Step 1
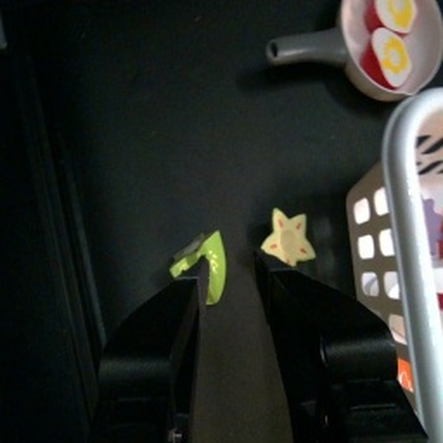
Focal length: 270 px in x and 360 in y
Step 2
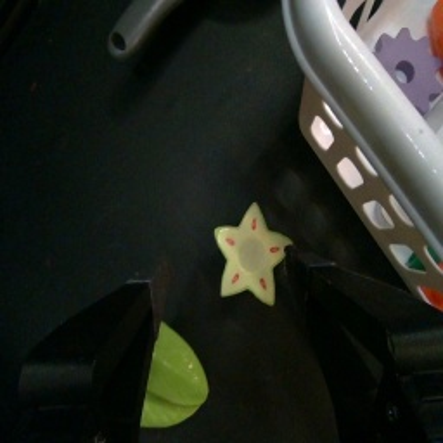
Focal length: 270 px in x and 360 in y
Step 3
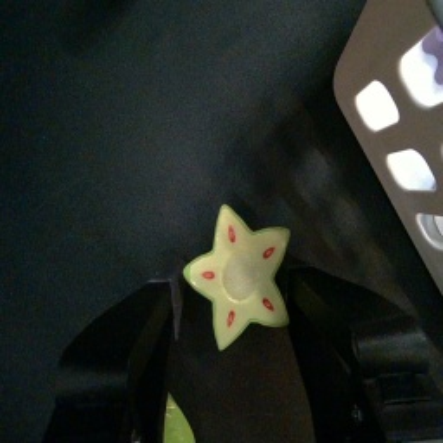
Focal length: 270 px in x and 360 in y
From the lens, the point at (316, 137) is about 13.5 centimeters away.
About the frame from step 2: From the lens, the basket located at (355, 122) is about 9.3 centimeters away.
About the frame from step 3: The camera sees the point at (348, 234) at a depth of 13.6 centimeters.
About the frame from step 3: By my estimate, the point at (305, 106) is 13.5 centimeters from the camera.
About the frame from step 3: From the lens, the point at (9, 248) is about 13.8 centimeters away.
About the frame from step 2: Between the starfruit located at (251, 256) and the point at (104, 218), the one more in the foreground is the starfruit located at (251, 256).
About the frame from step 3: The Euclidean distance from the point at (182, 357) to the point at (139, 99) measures 10.0 centimeters.
